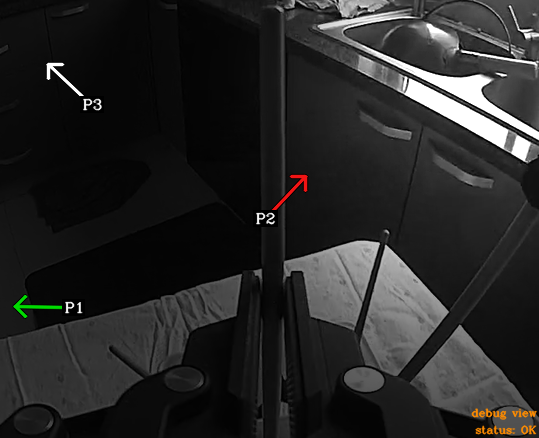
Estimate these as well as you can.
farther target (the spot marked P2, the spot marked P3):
the spot marked P3
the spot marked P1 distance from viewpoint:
140.5cm
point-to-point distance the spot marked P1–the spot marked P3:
87.8cm
